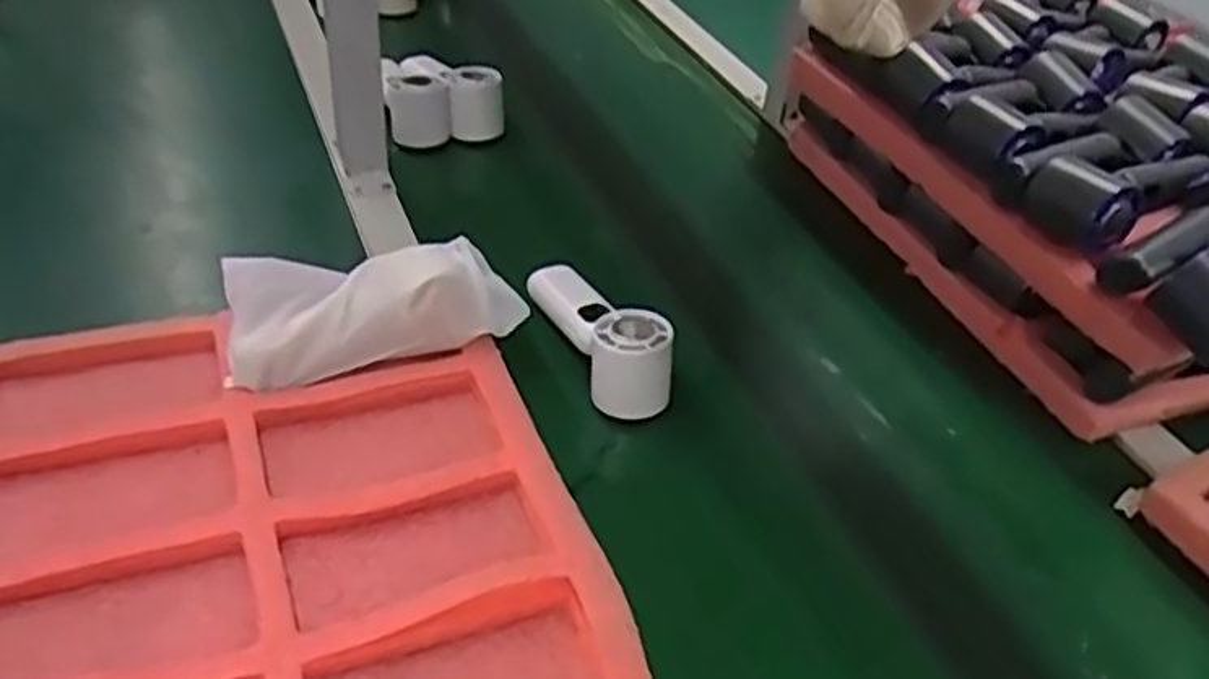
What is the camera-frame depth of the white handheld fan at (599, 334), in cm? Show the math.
Edge pixels: (558, 263), (649, 418)
Physical size parallel to the image plane ≈ 13.0 cm
Size in pixels = √((649 − 558)² + (418 − 263)²) = 180 px
Focal length ≈ 960 px
Distance = focal length × physical size ÷ size in pixels = 960 × 13.0 ÷ 180 = 69.3 cm
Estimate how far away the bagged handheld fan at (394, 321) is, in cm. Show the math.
Edge pixels: (229, 329), (526, 303)
Physical size parallel to the image plane ≈ 20.4 cm
Size in pixels = √((526 − 229)² + (329 − 303)²) = 298 px
Distance = focal length × physical size ÷ size in pixels = 960 × 20.4 ÷ 298 = 65.7 cm
